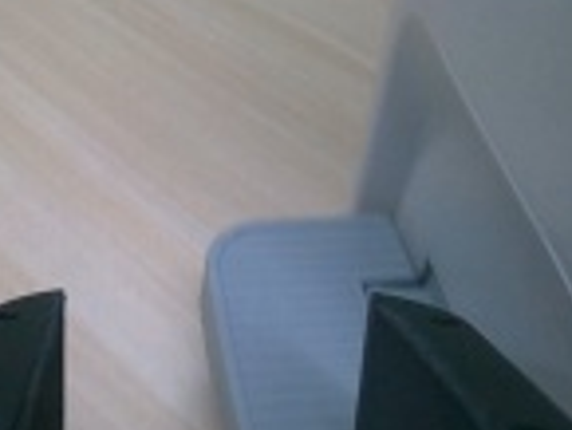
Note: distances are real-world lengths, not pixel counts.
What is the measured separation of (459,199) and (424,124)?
0.051 feet

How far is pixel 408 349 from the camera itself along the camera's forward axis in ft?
0.29

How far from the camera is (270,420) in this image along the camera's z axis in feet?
0.43

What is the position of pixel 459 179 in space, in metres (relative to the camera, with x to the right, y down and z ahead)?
(0.027, -0.005, 0.144)

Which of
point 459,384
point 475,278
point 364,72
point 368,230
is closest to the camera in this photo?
point 459,384

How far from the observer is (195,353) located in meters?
0.17

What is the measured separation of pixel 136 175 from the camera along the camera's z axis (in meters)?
0.21

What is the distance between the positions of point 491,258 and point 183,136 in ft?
0.34

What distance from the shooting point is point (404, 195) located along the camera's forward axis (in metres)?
0.16

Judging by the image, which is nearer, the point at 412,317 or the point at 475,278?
the point at 412,317

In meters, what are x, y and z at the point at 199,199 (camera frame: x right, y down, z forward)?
(-0.021, -0.004, 0.206)

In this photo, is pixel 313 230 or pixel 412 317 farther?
pixel 313 230

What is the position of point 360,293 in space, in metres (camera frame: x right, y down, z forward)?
(0.012, 0.014, 0.154)

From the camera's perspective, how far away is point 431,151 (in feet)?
0.49

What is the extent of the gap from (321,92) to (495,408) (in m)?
0.17

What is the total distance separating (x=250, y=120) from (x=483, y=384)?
0.16 meters

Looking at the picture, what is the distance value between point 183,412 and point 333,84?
0.381 feet

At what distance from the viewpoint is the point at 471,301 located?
0.477 ft

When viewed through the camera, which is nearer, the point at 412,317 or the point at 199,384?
the point at 412,317

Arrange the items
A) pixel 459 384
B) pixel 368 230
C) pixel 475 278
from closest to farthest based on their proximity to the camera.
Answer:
1. pixel 459 384
2. pixel 475 278
3. pixel 368 230

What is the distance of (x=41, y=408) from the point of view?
76 mm

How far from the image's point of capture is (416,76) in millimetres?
153
